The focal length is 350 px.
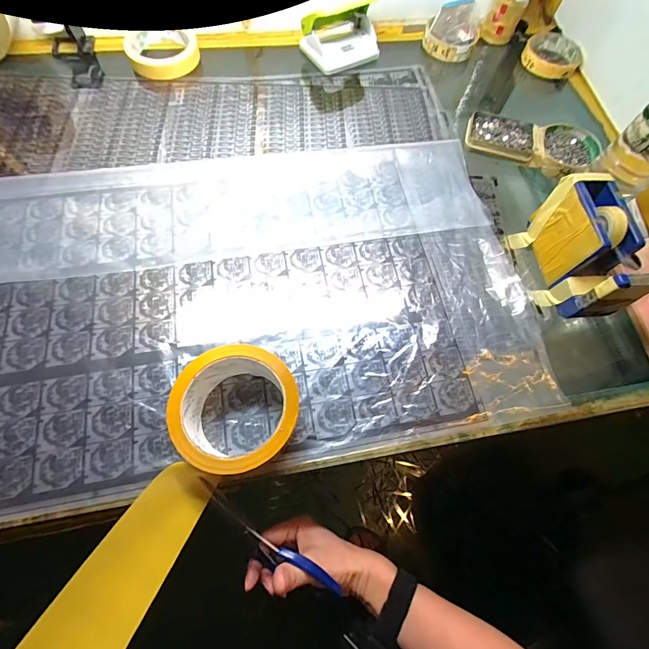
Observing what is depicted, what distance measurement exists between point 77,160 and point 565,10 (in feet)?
2.789

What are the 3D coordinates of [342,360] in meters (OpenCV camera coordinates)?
(0.018, 0.035, 0.347)

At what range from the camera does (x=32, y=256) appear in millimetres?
371

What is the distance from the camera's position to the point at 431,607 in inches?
12.91

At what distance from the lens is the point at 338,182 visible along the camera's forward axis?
1.432 ft

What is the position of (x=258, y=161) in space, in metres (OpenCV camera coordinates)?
(-0.082, -0.205, 0.443)

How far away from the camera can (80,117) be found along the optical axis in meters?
0.462

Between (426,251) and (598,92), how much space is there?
16.91 inches

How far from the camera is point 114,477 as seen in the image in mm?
296

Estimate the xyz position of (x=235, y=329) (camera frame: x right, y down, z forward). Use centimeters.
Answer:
(-8.9, 0.5, 35.4)

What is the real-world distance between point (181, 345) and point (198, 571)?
0.976 m

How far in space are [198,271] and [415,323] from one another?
235mm

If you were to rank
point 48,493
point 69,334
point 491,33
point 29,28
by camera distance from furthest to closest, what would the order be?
point 491,33 → point 29,28 → point 69,334 → point 48,493

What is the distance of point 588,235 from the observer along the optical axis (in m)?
0.343

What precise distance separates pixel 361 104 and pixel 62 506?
577 millimetres

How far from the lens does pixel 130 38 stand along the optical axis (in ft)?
1.644

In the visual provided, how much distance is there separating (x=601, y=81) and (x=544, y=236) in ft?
1.139

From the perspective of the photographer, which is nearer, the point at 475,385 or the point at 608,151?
the point at 475,385

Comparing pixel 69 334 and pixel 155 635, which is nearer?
pixel 69 334

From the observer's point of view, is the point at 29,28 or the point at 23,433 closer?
the point at 23,433

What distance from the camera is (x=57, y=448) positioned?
0.302 meters

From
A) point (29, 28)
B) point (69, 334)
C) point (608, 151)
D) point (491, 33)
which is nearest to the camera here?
point (69, 334)

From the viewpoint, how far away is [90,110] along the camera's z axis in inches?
18.40
